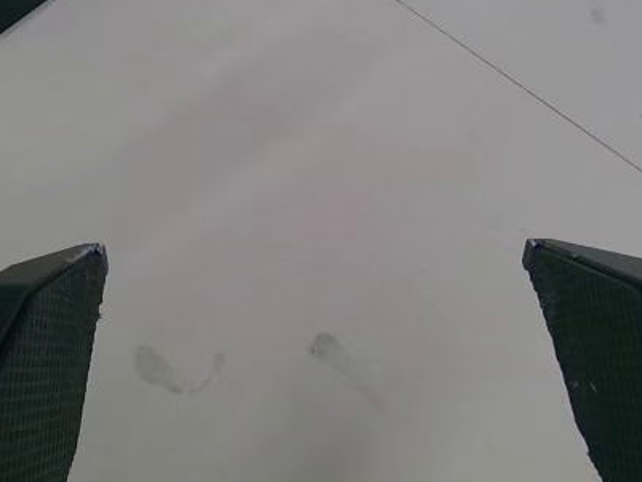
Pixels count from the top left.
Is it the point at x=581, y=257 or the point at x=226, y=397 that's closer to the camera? point at x=581, y=257
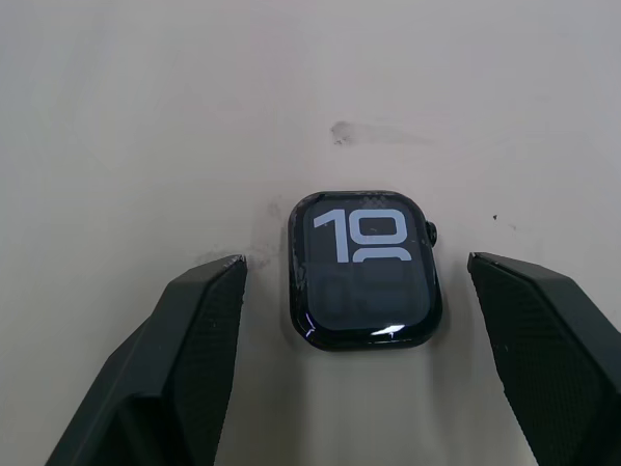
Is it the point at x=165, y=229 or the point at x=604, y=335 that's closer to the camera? point at x=604, y=335
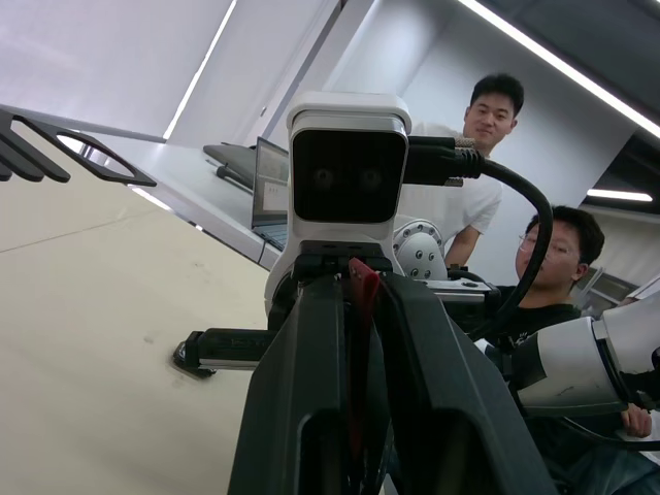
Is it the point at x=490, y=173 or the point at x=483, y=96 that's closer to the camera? point at x=490, y=173
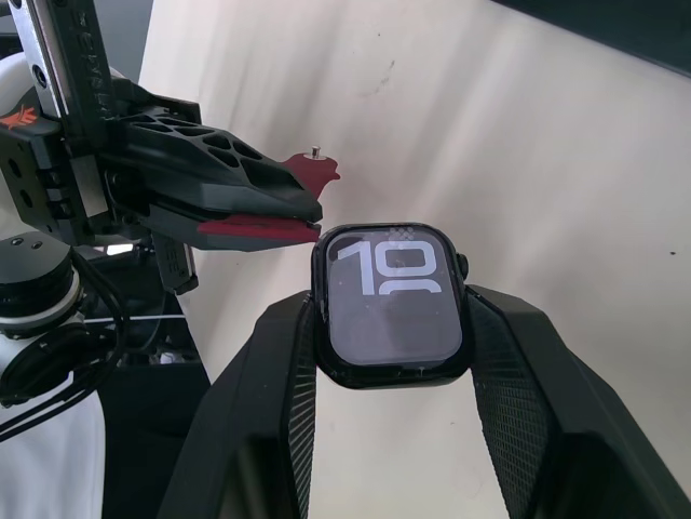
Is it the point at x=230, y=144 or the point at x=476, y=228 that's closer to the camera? point at x=230, y=144
